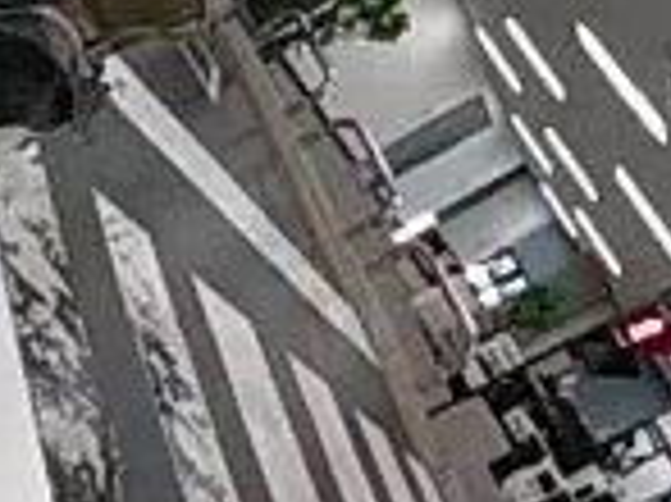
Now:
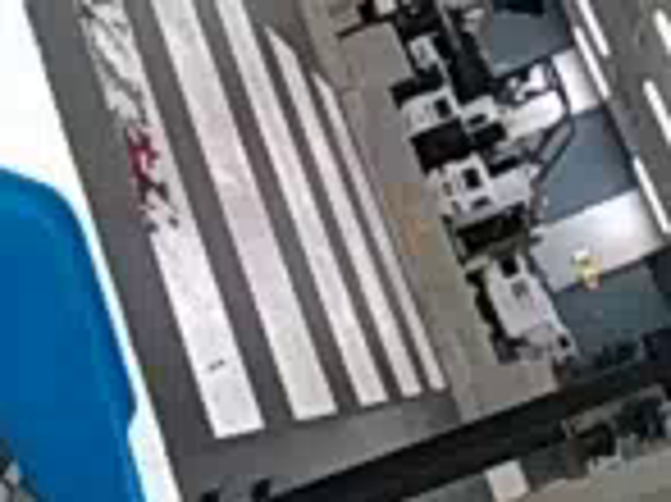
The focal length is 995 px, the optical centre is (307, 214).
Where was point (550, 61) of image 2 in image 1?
[654, 423]
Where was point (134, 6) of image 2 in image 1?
[216, 400]
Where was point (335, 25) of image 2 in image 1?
[426, 402]
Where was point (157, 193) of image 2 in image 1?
out of view
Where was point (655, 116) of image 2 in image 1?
out of view
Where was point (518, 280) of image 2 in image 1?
out of view
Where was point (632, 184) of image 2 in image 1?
out of view
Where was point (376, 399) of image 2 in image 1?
out of view
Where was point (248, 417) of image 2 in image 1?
out of view
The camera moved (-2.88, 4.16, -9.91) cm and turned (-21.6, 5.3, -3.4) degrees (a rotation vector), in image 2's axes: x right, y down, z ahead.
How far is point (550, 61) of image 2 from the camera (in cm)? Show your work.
Match in image 1: (654, 423)
Lens distortion: small
Corrected for the turn = (654, 423) rotated by (21.6, -5.3, 3.4) degrees = (548, 60)
Disparity in x = 548 - 550 = -2 px, too small to triangulate
Estimated depth ~ 794.6 cm
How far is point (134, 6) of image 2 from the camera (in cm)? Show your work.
Match in image 1: (216, 400)
Lens distortion: small
Corrected for the turn = (216, 400) rotated by (21.6, -5.3, 3.4) degrees = (121, 12)
Disparity in x = 121 - 134 = -13 px
Pixels from centre = 121 - 307 = -186 px
Depth = (focal length * move right - pixels from centre * move ahead) / disparity = (995 * (-2.88) - (-186) * (-9.91)) / (-13) = (-2865.6 - 1843.26) / (-13) = -4708.86 / (-13) = 362.2 cm
